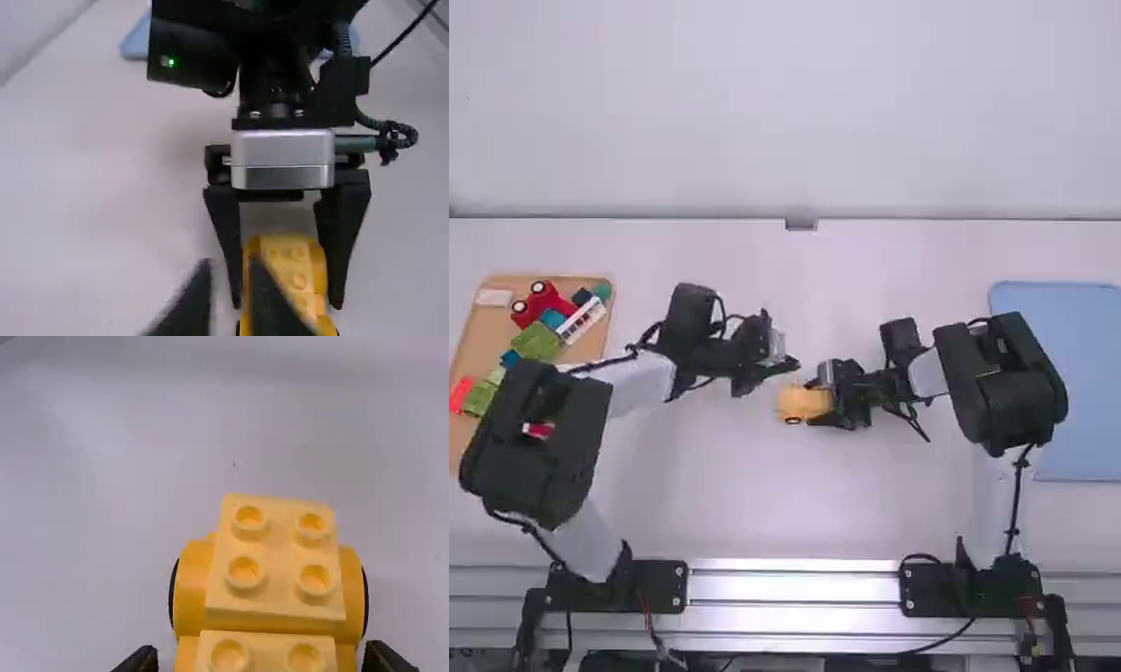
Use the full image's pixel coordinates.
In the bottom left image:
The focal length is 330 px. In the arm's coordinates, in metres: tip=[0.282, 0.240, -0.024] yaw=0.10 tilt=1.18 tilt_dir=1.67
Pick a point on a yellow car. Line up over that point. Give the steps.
Yellow car: at (265, 656)
Where the gripper would land: (263, 663)
Gap right in the picture: about 0.000 m
Gap up in the picture: about -0.007 m, ignoring height (the point only appears above the landing spot because of the viewpoint)
Picture right, in the arm's axes = (cos(yaw), sin(yaw)) = (cos(0.10), sin(0.10)) = (0.995, 0.100)
Picture up, in the arm's axes = (-sin(yaw), cos(yaw)) = (-0.100, 0.995)
Move = gap right * picture right + gap up * picture up = 0.000 * (0.995, 0.100) + (-0.007) * (-0.100, 0.995) = (0.001, -0.007) m
Target = tip + move = (0.282, 0.240) + (0.001, -0.007) = (0.283, 0.233) m
Distance to move = sqrt(0.001^2 + (-0.007)^2) = 0.007 m
Lined up already (within 0.02 m)? 0.007 < 0.02, so yes
